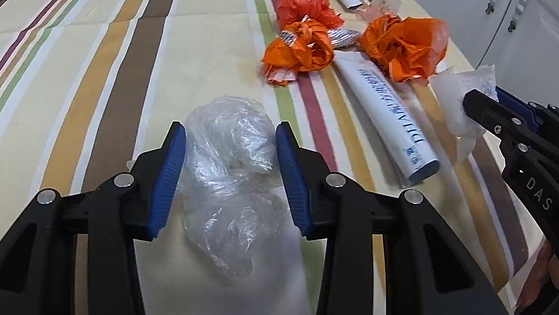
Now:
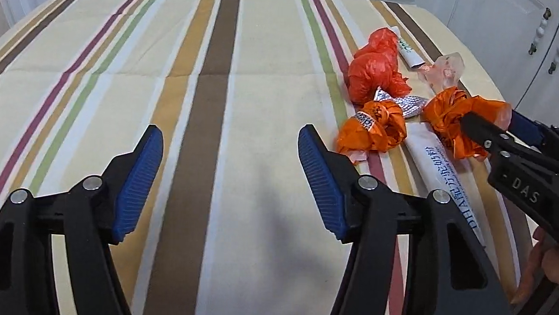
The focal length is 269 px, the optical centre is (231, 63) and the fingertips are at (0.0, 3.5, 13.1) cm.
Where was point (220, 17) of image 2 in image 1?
out of view
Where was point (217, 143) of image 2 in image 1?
[150, 71]
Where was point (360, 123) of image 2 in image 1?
[281, 40]
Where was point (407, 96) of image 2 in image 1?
[339, 28]
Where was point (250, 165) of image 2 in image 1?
[180, 88]
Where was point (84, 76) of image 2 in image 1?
[38, 31]
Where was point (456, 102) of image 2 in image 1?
[389, 28]
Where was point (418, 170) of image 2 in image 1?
[353, 91]
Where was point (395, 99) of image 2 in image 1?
[326, 30]
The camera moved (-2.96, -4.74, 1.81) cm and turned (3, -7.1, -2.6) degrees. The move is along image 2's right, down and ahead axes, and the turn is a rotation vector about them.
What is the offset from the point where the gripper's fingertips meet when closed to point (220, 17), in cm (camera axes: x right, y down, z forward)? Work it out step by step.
Same point in image 1: out of view, so can't triangulate
Depth ≈ 36.6 cm
Right of the camera = (x − centre x) × depth / focal length = (220 − 231) × 36.6 / 269 = -1.5 cm
Down from the camera = (y − centre y) × depth / focal length = (17 − 63) × 36.6 / 269 = -6.3 cm
From the fingertips = (right, down, depth) − fingertips = (-1.5, -6.3, 36.6) − (0.0, 3.5, 13.1) = (-1.5, -9.8, 23.5) cm
Would closing now pinch that exact spot? no
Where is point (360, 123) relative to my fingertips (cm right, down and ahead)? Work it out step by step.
Same point in image 1: (281, 40)
Lens distortion: too large to triangulate
Depth ≈ 17.3 cm
Right of the camera ≈ 9.2 cm
Down from the camera ≈ 4.3 cm
From the fingertips = (right, down, depth) − fingertips = (9.2, 4.3, 17.3) − (0.0, 3.5, 13.1) = (9.2, 0.8, 4.2) cm
Would closing now pinch that exact spot? no
